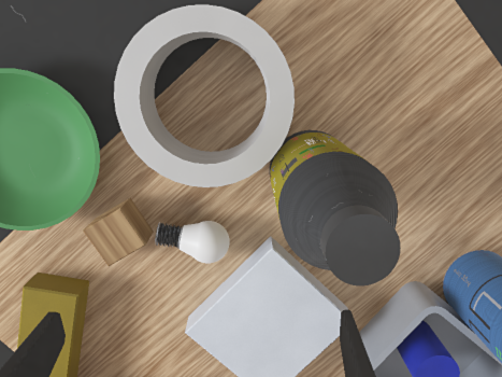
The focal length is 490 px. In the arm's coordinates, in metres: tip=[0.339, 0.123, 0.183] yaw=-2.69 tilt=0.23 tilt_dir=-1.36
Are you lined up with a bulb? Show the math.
Bulb: at (196, 239)
Going straight down, the gripper lands at: (225, 186)
Error right in the picture ~ -0.019 m
Error up in the picture ~ -0.031 m
Picture right, in the arm's axes = (cos(yaw), sin(yaw)) = (cos(-2.69), sin(-2.69)) = (-0.900, -0.436)
Picture up, in the arm's axes = (-sin(yaw), cos(yaw)) = (0.436, -0.900)
Move = error right * picture right + error up * picture up = -0.019 * (-0.900, -0.436) + (-0.031) * (0.436, -0.900) = (0.004, 0.036) m
Goal = tip + move = (0.339, 0.123) + (0.004, 0.036) = (0.343, 0.159) m
Length of the move = sqrt(0.004**2 + 0.036**2) = 0.036 m
Lined up (within 0.02 m)? 0.036 >= 0.02, so no
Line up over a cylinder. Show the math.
Cylinder: at (428, 359)
Going straight down, the gripper lands at: (225, 186)
Error right in the picture ~ 0.136 m
Error up in the picture ~ -0.110 m
Picture right, in the arm's axes = (cos(yaw), sin(yaw)) = (cos(-2.69), sin(-2.69)) = (-0.900, -0.436)
Picture up, in the arm's axes = (-sin(yaw), cos(yaw)) = (0.436, -0.900)
Move = error right * picture right + error up * picture up = 0.136 * (-0.900, -0.436) + (-0.110) * (0.436, -0.900) = (-0.170, 0.040) m
Goal = tip + move = (0.339, 0.123) + (-0.170, 0.040) = (0.169, 0.163) m
Length of the move = sqrt((-0.170)**2 + 0.040**2) = 0.175 m
Already lined up (within 0.02 m)? 0.175 >= 0.02, so no
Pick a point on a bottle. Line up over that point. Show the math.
Bottle: at (335, 208)
Going straight down, the gripper lands at: (225, 186)
Error right in the picture ~ 0.053 m
Error up in the picture ~ 0.022 m (measured parallel to the ground, though from here the point appears below the landing spot)
Picture right, in the arm's axes = (cos(yaw), sin(yaw)) = (cos(-2.69), sin(-2.69)) = (-0.900, -0.436)
Picture up, in the arm's axes = (-sin(yaw), cos(yaw)) = (0.436, -0.900)
Move = error right * picture right + error up * picture up = 0.053 * (-0.900, -0.436) + 0.022 * (0.436, -0.900) = (-0.038, -0.043) m
Goal = tip + move = (0.339, 0.123) + (-0.038, -0.043) = (0.301, 0.080) m
Length of the move = sqrt((-0.038)**2 + (-0.043)**2) = 0.057 m
Already lined up (within 0.02 m)? 0.057 >= 0.02, so no
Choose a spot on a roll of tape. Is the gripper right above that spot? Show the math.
Roll of tape: at (148, 121)
Going straight down, the gripper lands at: (225, 186)
Error right in the picture ~ -0.044 m
Error up in the picture ~ 0.049 m
Picture right, in the arm's axes = (cos(yaw), sin(yaw)) = (cos(-2.69), sin(-2.69)) = (-0.900, -0.436)
Picture up, in the arm's axes = (-sin(yaw), cos(yaw)) = (0.436, -0.900)
Move = error right * picture right + error up * picture up = -0.044 * (-0.900, -0.436) + 0.049 * (0.436, -0.900) = (0.061, -0.025) m
Goal = tip + move = (0.339, 0.123) + (0.061, -0.025) = (0.400, 0.098) m
Length of the move = sqrt(0.061**2 + (-0.025)**2) = 0.066 m
Lined up (within 0.02 m)? 0.066 >= 0.02, so no
